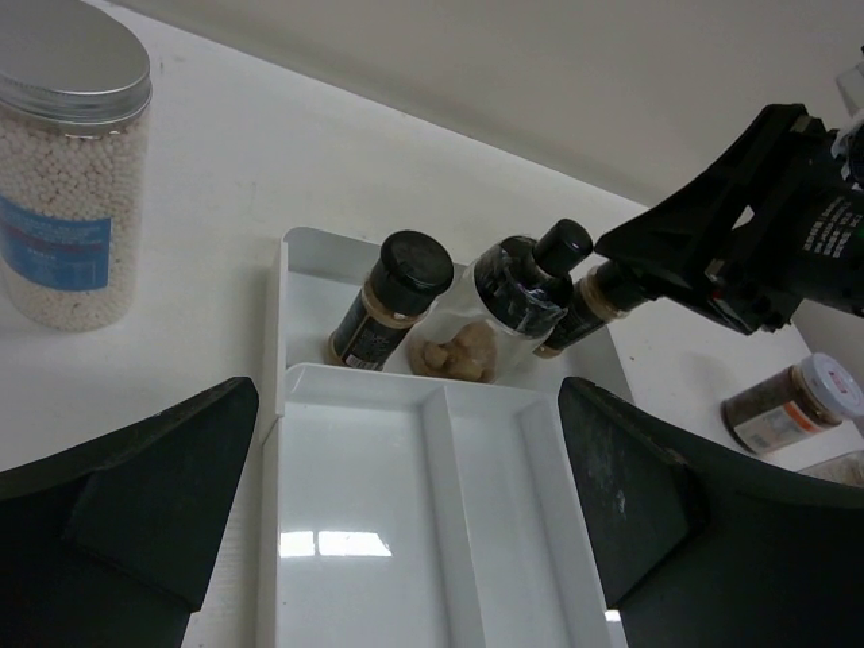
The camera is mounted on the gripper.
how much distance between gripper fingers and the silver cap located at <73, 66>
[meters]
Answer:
Approximately 0.163 meters.
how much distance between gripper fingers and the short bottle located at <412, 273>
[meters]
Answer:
Approximately 0.122 meters.
